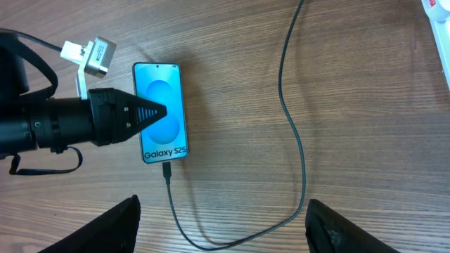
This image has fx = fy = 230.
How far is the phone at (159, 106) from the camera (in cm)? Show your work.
Real span ≈ 14.5 cm
Opposite edges: (155, 63), (165, 160)
Span in the image = sqrt((165 - 155)^2 + (160 - 63)^2) = 98 px
Distance = focal length * real span / span in the image = 230 * 14.5 / 98 = 34.0 cm
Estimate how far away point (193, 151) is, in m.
0.362
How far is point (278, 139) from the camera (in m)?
0.317
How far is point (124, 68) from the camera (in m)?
0.392
